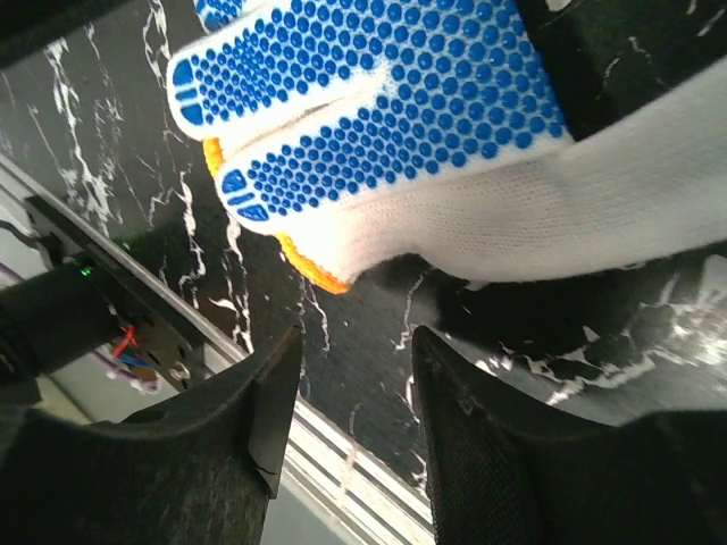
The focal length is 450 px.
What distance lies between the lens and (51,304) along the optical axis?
27.5 cm

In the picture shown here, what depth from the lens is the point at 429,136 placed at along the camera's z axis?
10.4cm

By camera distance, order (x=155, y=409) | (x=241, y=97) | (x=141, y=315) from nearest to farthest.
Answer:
(x=155, y=409)
(x=241, y=97)
(x=141, y=315)

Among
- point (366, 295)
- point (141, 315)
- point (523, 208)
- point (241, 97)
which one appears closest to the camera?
point (523, 208)

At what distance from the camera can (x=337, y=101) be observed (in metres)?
0.113

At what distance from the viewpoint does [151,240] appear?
0.258 meters

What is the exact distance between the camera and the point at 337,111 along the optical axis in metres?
0.114

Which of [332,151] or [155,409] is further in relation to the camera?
[332,151]

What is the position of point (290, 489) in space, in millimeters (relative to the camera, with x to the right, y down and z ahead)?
(-49, 141, 294)

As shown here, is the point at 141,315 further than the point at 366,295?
Yes

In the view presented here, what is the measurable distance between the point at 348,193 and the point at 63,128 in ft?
0.765

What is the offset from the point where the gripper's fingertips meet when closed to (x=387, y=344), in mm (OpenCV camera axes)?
(12, 7, 26)

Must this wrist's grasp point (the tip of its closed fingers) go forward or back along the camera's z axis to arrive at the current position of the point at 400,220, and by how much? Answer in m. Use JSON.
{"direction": "back", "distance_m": 0.022}

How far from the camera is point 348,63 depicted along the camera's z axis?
107mm

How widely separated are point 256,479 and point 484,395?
5.1 centimetres

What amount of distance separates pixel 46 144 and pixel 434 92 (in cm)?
29.7

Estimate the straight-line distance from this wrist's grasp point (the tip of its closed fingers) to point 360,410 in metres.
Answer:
0.071

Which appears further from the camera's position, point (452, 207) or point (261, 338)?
point (261, 338)

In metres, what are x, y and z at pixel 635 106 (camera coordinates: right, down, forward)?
(0.058, -0.036, 0.094)

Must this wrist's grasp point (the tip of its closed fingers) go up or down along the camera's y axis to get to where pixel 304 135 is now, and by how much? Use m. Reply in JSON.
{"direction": "up", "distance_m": 0.059}

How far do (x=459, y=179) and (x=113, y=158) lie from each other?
0.213 metres

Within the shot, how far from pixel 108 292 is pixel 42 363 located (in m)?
0.057

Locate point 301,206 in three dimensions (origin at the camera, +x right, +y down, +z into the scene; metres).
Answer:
(-0.019, -0.022, 0.135)

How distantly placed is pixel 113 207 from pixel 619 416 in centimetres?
28.1

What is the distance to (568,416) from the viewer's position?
7.7 cm

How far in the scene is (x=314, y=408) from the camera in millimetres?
231

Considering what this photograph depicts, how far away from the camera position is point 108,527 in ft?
0.149
